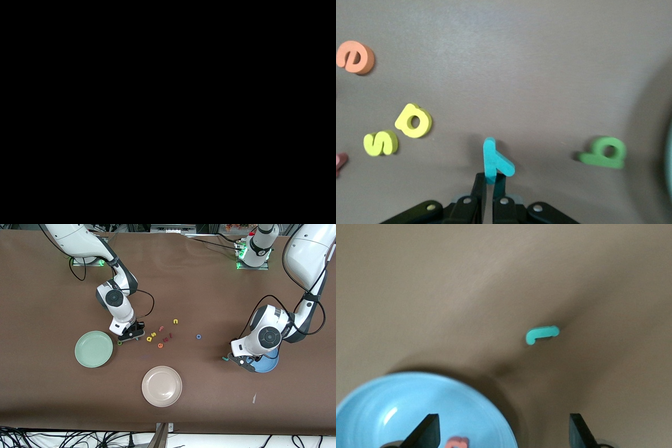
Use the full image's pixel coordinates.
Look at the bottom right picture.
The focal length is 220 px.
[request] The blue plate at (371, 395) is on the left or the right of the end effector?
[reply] left
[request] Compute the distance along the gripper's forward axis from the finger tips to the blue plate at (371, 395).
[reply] 5.2 cm
